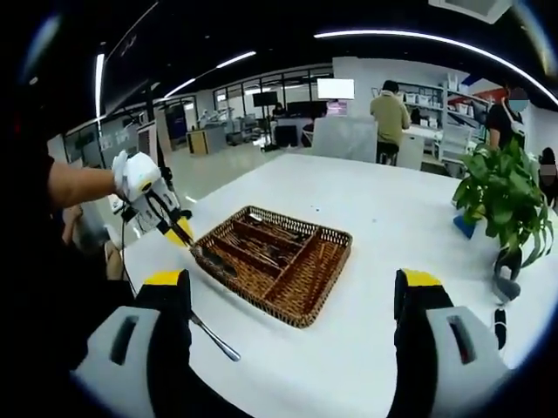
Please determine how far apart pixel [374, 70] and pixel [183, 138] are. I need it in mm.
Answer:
It comes to 6603 mm.
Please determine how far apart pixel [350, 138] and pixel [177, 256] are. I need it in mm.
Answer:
It comes to 1113 mm.
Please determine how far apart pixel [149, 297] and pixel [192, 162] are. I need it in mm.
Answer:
It comes to 5106 mm.
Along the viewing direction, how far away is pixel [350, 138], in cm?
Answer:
I'd estimate 110.3 cm.
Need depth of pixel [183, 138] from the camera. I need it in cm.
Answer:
559.0 cm from the camera.
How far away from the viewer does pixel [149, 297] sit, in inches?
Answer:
It's 2.4 in away.
